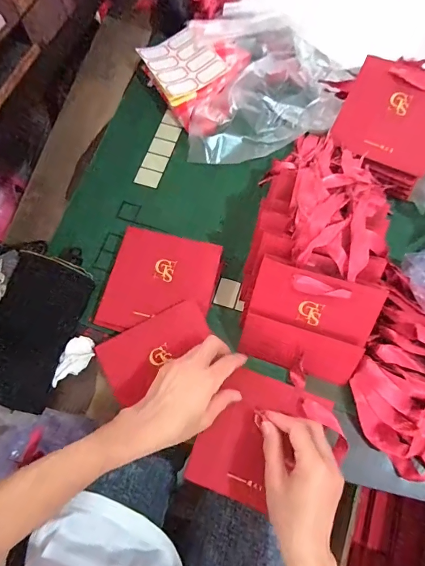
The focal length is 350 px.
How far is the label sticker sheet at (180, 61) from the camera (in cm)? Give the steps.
Endpoints: (137, 48), (178, 105)
Physical size ≈ 11.8 cm
Size in pixels = √((178 - 137)² + (105 - 48)²) = 70 px
Depth = focal length · physical size / size in pixels = 350 · 11.8 / 70 = 59.0 cm
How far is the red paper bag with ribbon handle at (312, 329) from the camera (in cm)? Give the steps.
Endpoints: (249, 300), (368, 339)
Physical size ≈ 14.6 cm
Size in pixels = √((368 - 249)² + (339 - 300)²) = 125 px
Depth = focal length · physical size / size in pixels = 350 · 14.6 / 125 = 40.9 cm
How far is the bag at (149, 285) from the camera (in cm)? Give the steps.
Endpoints: (109, 275), (213, 298)
Physical size ≈ 14.5 cm
Size in pixels = √((213 - 109)² + (298 - 275)²) = 107 px
Depth = focal length · physical size / size in pixels = 350 · 14.5 / 107 = 47.4 cm
